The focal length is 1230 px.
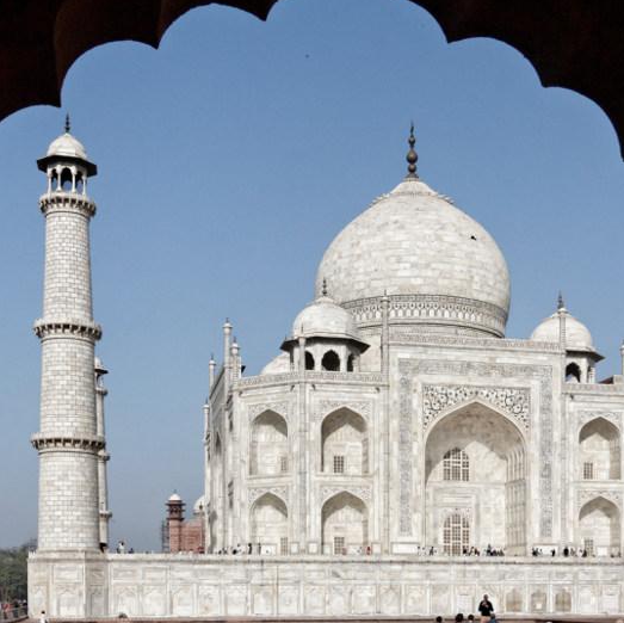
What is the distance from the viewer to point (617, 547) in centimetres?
4499

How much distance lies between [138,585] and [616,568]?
1547 cm

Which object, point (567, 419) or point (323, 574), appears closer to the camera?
point (323, 574)

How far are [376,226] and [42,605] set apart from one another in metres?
22.6

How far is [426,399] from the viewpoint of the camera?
4354cm

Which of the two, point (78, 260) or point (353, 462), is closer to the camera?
point (78, 260)

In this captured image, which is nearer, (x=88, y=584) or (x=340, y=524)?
(x=88, y=584)

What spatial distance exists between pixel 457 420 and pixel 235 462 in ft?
27.3

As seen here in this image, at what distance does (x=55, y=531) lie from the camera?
3627cm

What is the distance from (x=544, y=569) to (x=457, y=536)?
5.90m

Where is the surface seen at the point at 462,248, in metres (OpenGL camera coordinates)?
(6.18, 2.57, -50.66)

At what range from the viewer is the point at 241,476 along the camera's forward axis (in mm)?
43750

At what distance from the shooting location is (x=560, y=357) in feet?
148

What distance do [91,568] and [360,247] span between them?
2039cm

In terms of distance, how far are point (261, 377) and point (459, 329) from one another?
9297 millimetres

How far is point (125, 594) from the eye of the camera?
3674 cm

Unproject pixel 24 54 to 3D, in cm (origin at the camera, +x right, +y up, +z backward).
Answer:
(-118, 105, -509)

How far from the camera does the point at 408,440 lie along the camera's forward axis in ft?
141

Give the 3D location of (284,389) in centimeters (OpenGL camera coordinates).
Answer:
(-96, -275, -4316)

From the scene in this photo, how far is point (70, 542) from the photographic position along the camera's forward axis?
119 ft

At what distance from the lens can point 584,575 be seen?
3952 cm
